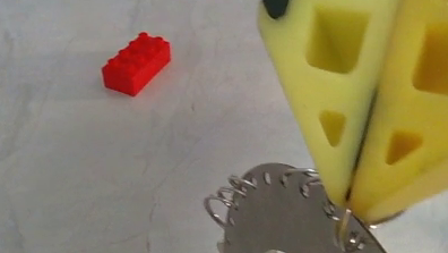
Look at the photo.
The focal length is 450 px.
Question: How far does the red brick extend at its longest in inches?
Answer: 2.6 inches

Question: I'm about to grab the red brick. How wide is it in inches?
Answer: 1.5 inches

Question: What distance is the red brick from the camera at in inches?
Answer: 15.0 inches

